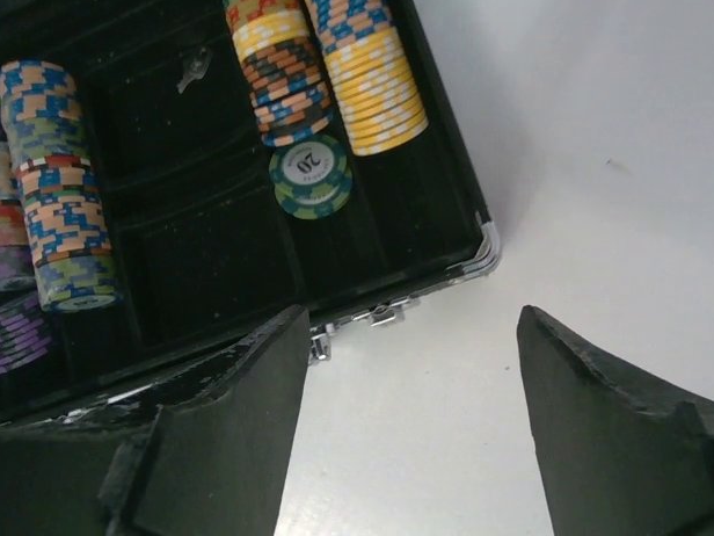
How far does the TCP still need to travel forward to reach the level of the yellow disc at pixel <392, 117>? It's 11.7 centimeters.
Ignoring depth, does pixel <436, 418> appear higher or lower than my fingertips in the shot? In the shot, pixel <436, 418> appears lower than the fingertips.
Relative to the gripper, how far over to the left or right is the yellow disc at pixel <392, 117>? About 1.1 centimeters left, I think.
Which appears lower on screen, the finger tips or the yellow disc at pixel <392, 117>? In the picture, the finger tips appear lower than the yellow disc at pixel <392, 117>.
